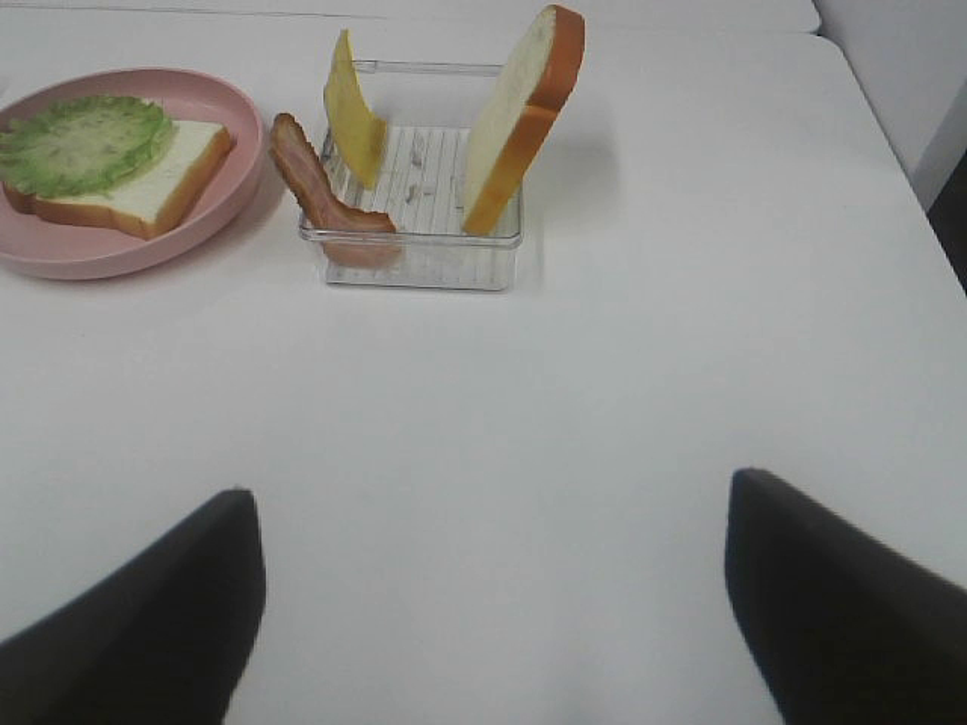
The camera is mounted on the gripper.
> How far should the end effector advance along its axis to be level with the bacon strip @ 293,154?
Approximately 34.7 centimetres
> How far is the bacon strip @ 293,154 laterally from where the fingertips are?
Left: 10.2 centimetres
